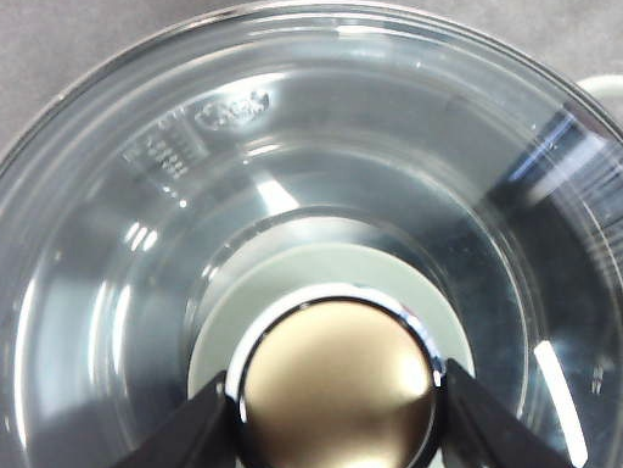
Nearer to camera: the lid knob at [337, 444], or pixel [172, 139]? The lid knob at [337, 444]
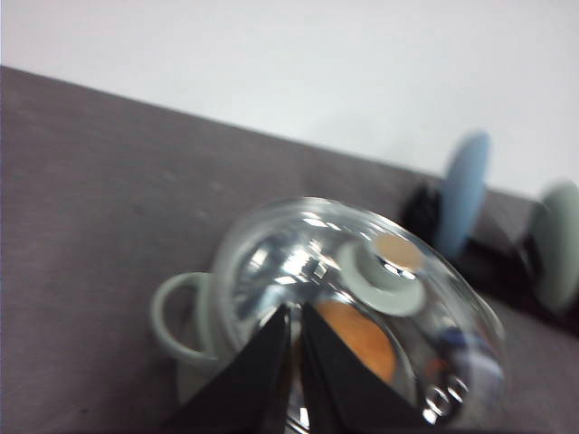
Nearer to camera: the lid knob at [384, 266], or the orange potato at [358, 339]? The lid knob
